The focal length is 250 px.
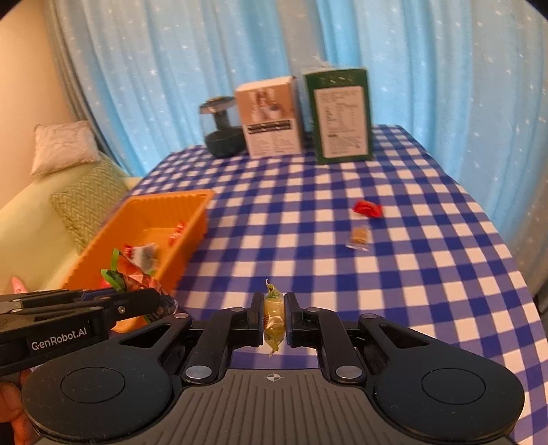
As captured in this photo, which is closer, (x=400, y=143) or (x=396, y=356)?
(x=396, y=356)

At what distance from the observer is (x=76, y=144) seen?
1047mm

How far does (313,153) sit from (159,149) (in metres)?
0.96

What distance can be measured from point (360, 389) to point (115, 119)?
1.59 meters

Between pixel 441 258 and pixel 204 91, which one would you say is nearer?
pixel 441 258

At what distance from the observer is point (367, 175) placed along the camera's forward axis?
45.9 cm

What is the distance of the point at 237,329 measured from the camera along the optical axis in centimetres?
8.7

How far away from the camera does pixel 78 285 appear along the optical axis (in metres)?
0.33

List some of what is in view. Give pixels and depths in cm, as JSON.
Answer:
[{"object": "small yellow wrapped candy", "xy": [273, 320], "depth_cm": 12.1}]

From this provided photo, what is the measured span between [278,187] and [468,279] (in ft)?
1.21

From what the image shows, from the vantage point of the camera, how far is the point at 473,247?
28.6cm

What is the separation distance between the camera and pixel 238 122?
65.4 cm

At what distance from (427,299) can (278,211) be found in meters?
0.28

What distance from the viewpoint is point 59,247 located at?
1018 mm

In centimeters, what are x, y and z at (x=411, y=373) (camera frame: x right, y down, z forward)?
(3.5, 3.5, 5.1)

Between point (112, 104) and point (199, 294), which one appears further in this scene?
point (112, 104)

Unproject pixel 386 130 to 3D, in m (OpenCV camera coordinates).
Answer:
(0.327, -0.306, 0.642)

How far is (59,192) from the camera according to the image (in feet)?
3.19
